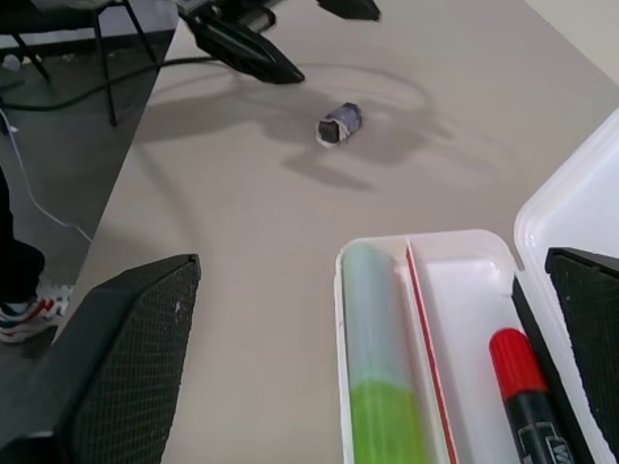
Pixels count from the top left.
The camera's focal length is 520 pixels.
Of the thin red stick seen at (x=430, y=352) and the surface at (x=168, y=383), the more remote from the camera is the thin red stick seen at (x=430, y=352).
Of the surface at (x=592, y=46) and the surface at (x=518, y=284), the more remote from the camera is the surface at (x=592, y=46).
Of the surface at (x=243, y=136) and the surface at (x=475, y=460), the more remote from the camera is the surface at (x=243, y=136).
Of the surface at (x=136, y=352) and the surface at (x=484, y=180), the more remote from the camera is the surface at (x=484, y=180).
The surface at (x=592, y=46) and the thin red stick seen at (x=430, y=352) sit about 14.6 in from each other.
